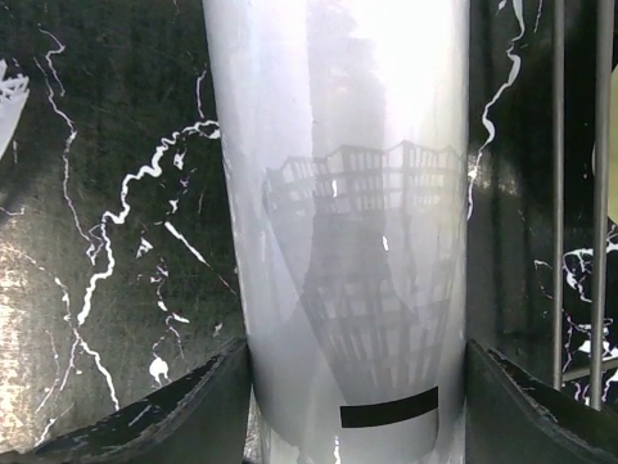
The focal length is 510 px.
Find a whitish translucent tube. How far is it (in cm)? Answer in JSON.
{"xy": [339, 70], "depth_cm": 10.4}
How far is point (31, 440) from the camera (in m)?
0.165
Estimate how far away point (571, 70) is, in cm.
18.1
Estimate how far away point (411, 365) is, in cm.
12.4
